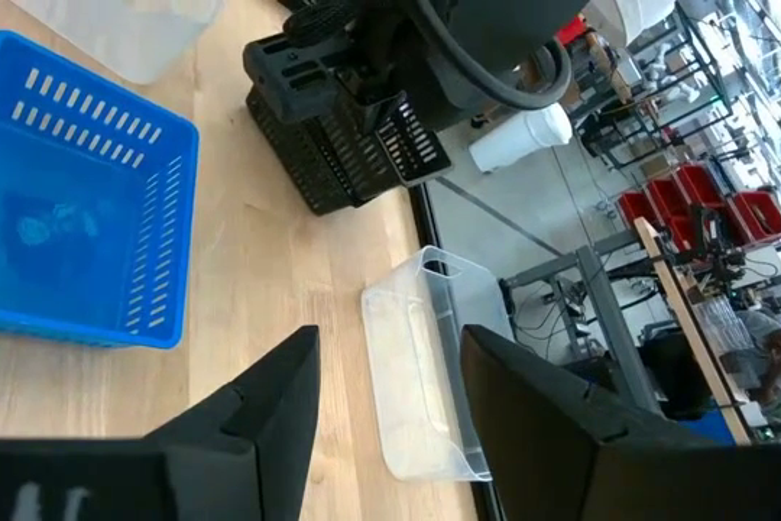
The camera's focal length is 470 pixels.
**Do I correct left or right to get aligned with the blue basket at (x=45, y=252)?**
left

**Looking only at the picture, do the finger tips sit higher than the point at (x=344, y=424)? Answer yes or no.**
yes

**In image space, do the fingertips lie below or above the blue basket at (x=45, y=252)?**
below

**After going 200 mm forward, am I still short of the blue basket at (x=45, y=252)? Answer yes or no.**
no

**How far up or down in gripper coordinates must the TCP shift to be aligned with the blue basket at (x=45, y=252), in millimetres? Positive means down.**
30

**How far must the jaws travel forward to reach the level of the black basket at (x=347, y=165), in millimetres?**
304

